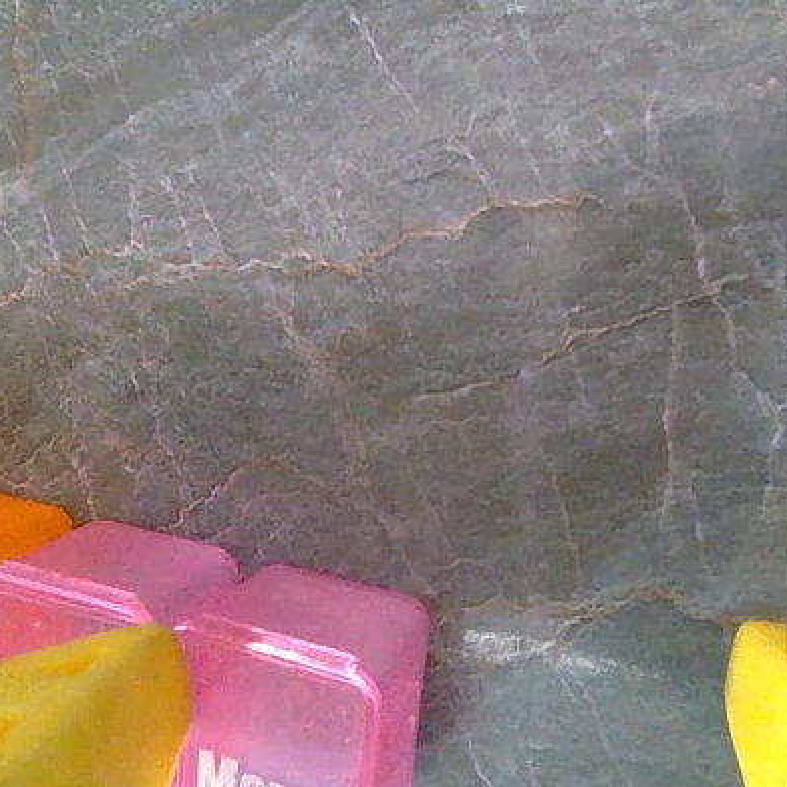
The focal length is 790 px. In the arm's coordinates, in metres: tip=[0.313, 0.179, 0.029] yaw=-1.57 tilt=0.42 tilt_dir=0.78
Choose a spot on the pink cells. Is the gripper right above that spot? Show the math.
Pink cells: pixel (292, 703)
Going straight down, the gripper lands at: (485, 611)
Error right in the image ≈ -0.017 m
Error up in the image ≈ -0.003 m
Image right, in the arm's axes = (cos(yaw), sin(yaw)) = (cos(-1.57), sin(-1.57)) = (0.001, -1.000)
Image up, in the arm's axes = (-sin(yaw), cos(yaw)) = (1.000, 0.001)
Move = error right × image right + error up × image up = -0.017 × (0.001, -1.000) + (-0.003) × (1.000, 0.001) = (-0.003, 0.017) m
Target = tip + move = (0.313, 0.179) + (-0.003, 0.017) = (0.310, 0.196) m
Length of the move = √((-0.003)² + 0.017²) = 0.017 m
Lined up (within 0.02 m)? 0.017 < 0.02, so yes
